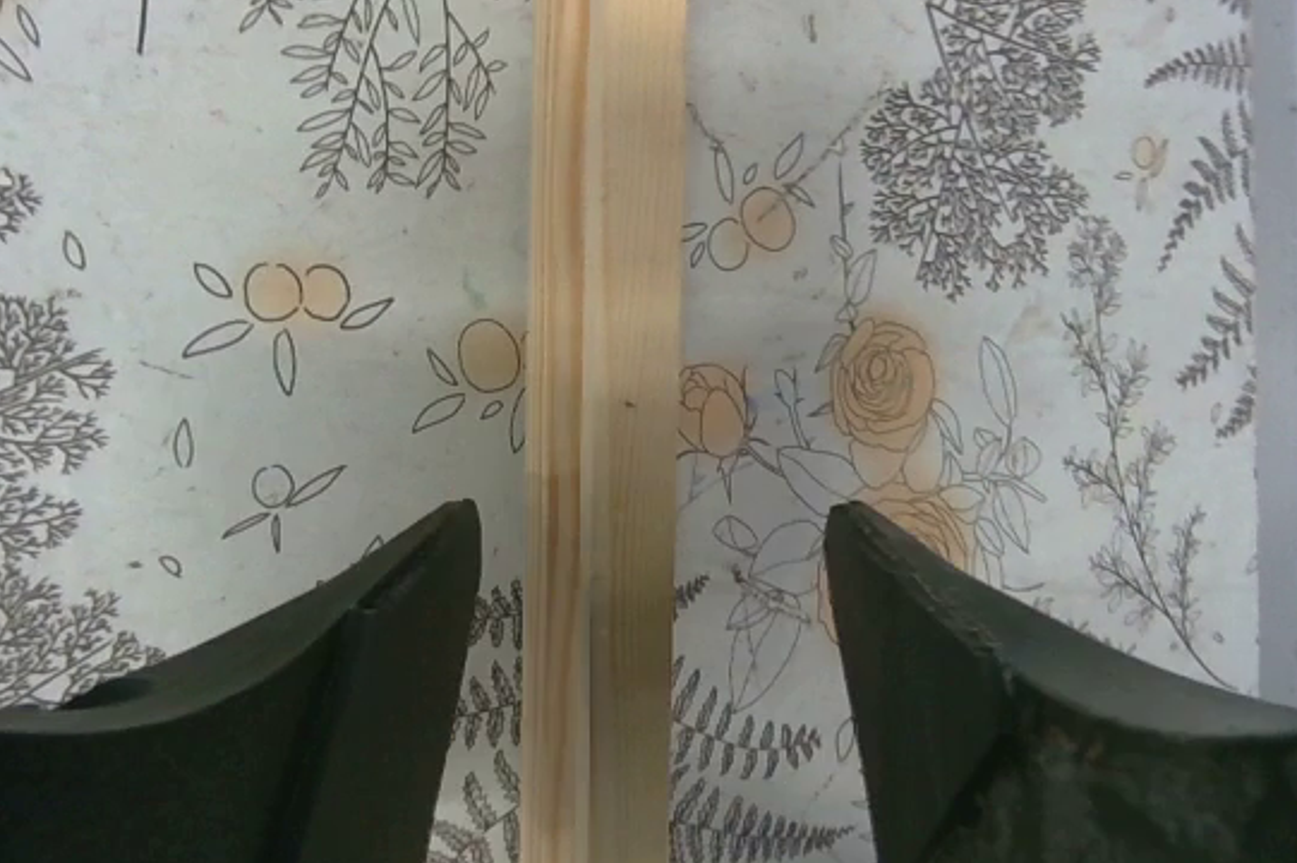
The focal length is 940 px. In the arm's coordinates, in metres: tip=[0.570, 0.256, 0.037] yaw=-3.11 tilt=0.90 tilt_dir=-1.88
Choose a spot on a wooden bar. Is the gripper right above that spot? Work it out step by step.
Wooden bar: pixel (600, 303)
Spot straight below the gripper: (597, 503)
Error right in the picture: about -0.014 m
Error up in the picture: about 0.033 m
Picture right, in the arm's axes = (cos(yaw), sin(yaw)) = (cos(-3.11), sin(-3.11)) = (-1.000, -0.032)
Picture up, in the arm's axes = (-sin(yaw), cos(yaw)) = (0.032, -1.000)
Move = error right * picture right + error up * picture up = -0.014 * (-1.000, -0.032) + 0.033 * (0.032, -1.000) = (0.015, -0.033) m
Target = tip + move = (0.570, 0.256) + (0.015, -0.033) = (0.585, 0.223) m
Distance to move = sqrt(0.015^2 + (-0.033)^2) = 0.036 m
Lined up (within 0.02 m)? 0.036 >= 0.02, so no
